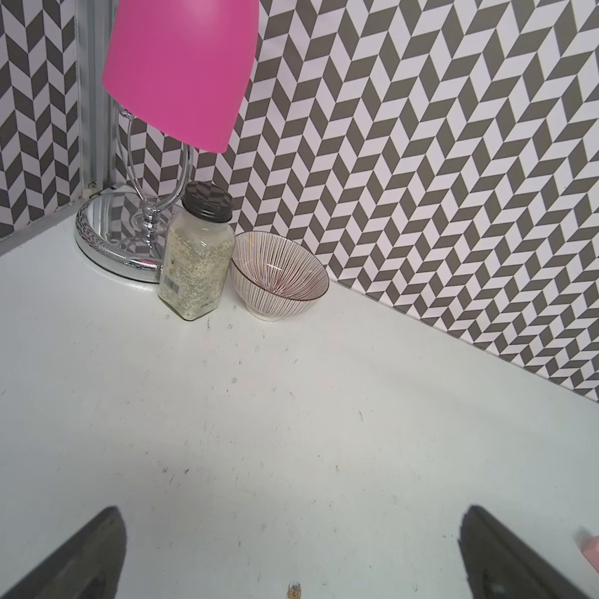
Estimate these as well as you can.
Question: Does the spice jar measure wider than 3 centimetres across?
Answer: yes

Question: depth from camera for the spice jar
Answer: 28.9 centimetres

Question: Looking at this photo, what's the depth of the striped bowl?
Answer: 41.5 centimetres

